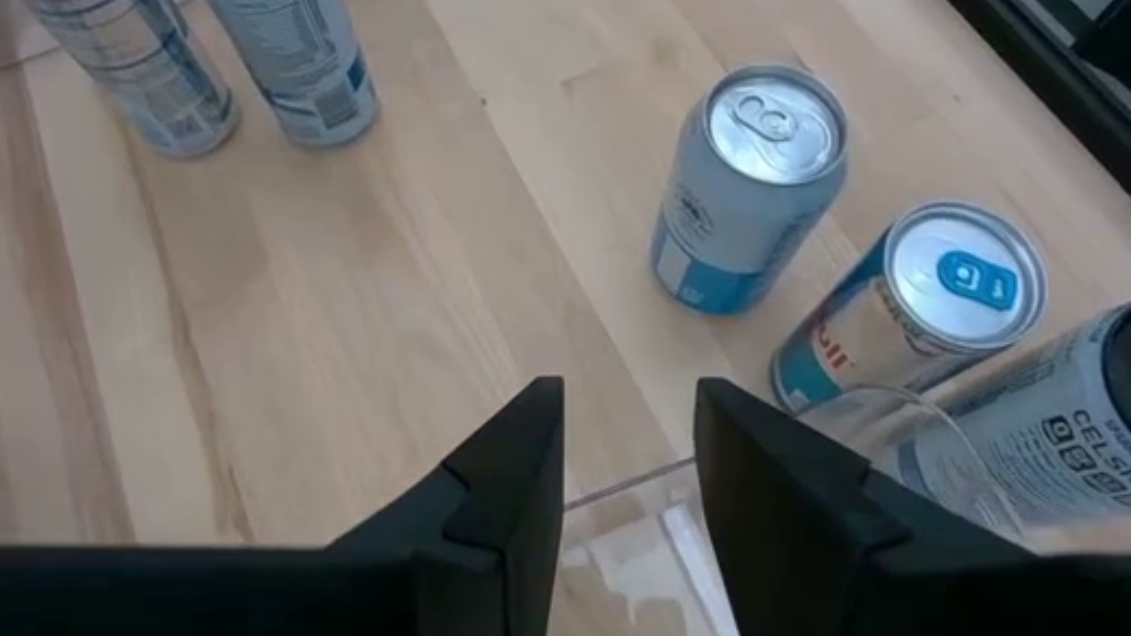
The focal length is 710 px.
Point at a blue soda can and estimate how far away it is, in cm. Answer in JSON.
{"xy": [759, 175], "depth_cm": 25.1}
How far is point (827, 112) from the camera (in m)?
0.264
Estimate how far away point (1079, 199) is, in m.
0.389
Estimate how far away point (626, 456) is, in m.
0.329
